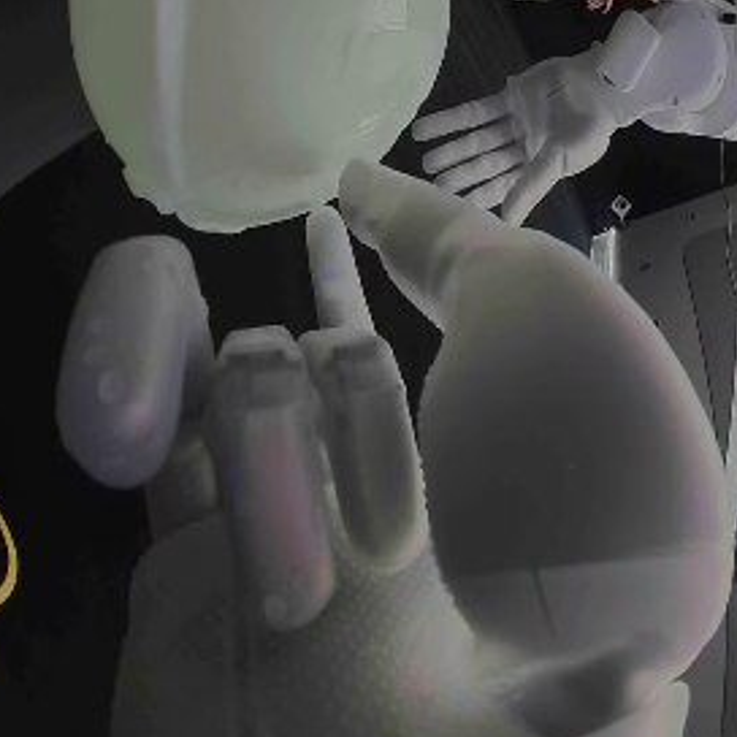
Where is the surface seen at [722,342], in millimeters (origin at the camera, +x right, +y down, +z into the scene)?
(1703, -27, 1243)

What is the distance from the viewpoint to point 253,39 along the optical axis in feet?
0.271

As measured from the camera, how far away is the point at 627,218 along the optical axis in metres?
2.316

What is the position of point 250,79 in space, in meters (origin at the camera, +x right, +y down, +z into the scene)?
(-0.037, -0.066, 0.092)

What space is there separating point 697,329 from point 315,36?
7.096 feet

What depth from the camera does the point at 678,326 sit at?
151.1 centimetres

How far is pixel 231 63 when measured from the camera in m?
0.086

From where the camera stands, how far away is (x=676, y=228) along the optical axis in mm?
1876

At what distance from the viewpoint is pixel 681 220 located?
1865mm

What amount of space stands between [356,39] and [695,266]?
250.1 cm

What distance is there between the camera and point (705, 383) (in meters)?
1.232

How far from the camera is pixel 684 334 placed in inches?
57.37

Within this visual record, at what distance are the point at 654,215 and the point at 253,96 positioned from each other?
122.94 inches

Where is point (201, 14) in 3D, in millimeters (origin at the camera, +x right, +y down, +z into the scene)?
(-47, -70, 72)

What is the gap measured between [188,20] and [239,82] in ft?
0.073

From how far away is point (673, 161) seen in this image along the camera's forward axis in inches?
72.54
